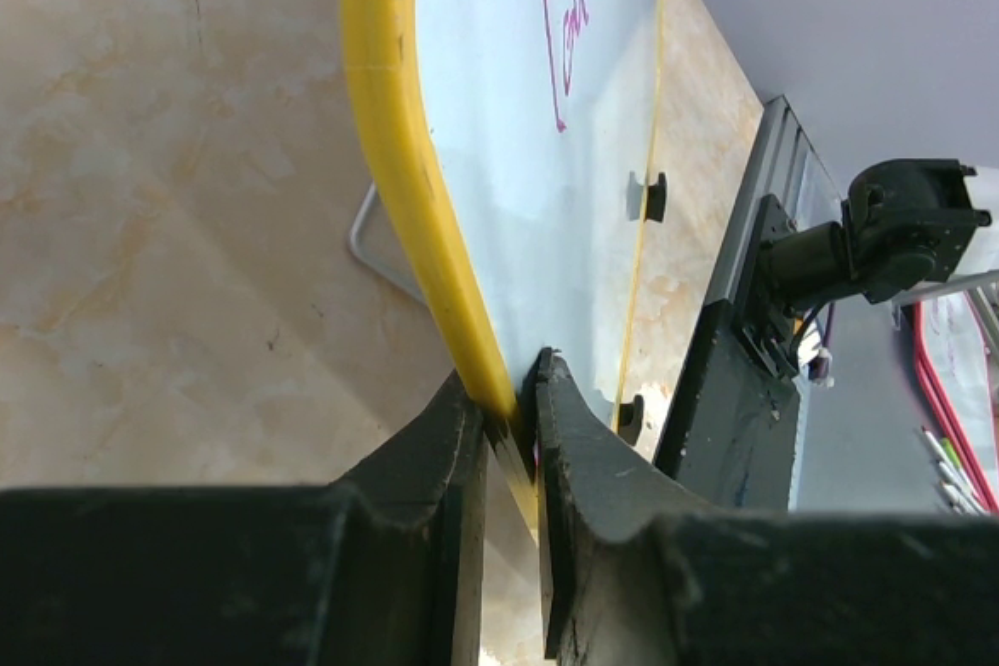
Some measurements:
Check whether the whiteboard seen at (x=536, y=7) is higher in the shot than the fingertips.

yes

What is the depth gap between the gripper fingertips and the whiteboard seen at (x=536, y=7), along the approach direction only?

3.2 cm

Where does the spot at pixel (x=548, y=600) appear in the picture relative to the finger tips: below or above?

below

